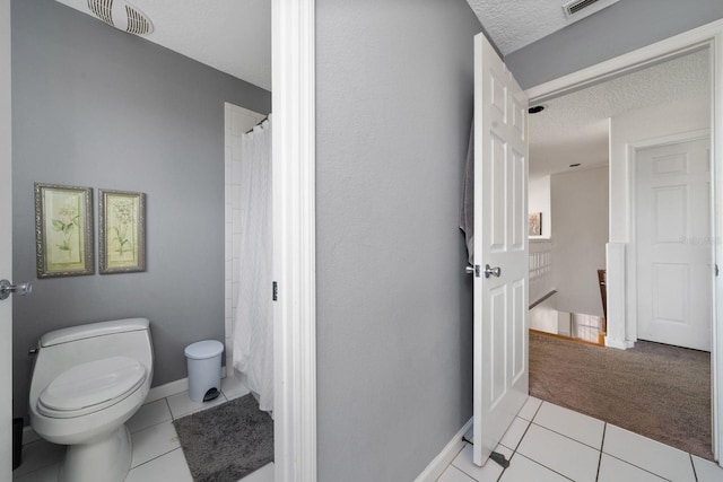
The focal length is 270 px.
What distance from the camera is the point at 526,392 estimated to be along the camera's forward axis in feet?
6.07

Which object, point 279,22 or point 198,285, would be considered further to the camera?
point 198,285

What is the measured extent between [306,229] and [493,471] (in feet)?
4.85

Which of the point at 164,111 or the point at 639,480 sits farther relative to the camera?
the point at 164,111

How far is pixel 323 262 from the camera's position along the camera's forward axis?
817 millimetres

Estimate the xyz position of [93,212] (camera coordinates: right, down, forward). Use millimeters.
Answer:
(-1638, -172, 1655)

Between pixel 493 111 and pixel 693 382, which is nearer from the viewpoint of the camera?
pixel 493 111

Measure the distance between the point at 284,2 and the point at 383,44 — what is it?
0.39m

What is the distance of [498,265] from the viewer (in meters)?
1.39

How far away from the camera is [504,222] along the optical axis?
4.76ft

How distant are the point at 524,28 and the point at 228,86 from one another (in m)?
2.15

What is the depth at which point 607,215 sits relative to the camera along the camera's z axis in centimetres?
459

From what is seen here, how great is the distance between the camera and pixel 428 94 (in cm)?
123

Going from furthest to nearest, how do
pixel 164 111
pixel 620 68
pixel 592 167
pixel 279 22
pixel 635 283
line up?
pixel 592 167 > pixel 635 283 > pixel 164 111 > pixel 620 68 > pixel 279 22

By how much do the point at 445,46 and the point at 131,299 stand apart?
2.39 meters

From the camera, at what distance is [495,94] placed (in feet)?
4.48

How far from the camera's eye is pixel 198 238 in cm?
207

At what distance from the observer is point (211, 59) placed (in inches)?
80.0

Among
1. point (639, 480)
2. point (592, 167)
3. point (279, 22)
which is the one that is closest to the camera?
point (279, 22)

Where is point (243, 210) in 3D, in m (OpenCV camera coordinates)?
(-0.91, -0.24, 2.10)

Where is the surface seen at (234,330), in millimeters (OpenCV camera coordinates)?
(-1001, 703, 2137)

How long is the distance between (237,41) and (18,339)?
216cm

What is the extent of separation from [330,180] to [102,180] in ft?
5.71
